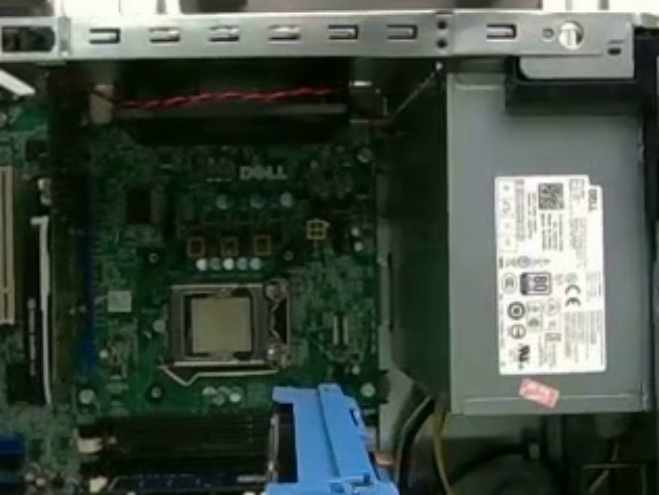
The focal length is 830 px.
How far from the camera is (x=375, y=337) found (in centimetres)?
46.4

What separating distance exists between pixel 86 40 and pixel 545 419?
331 mm

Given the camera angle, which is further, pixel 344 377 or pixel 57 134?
pixel 344 377

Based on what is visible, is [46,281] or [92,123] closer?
[46,281]

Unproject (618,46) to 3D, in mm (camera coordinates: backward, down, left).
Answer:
(-317, -76, -109)

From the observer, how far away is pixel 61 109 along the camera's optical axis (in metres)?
0.401

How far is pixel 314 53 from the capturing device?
0.305 metres

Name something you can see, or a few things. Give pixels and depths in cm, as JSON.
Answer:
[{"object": "grey power supply", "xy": [543, 269], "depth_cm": 32.7}]

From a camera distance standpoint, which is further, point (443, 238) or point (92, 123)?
point (92, 123)

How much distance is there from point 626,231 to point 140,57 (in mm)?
199

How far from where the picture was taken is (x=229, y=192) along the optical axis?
457 millimetres

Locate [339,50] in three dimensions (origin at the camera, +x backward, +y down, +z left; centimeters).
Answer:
(-30.7, -7.3, -0.4)

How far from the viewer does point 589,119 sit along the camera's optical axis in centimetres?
32.9

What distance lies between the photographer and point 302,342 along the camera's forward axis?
0.460 metres

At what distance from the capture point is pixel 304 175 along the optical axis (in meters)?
0.460

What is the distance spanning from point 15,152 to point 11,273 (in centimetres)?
6.8

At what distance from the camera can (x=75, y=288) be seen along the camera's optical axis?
41.3 centimetres
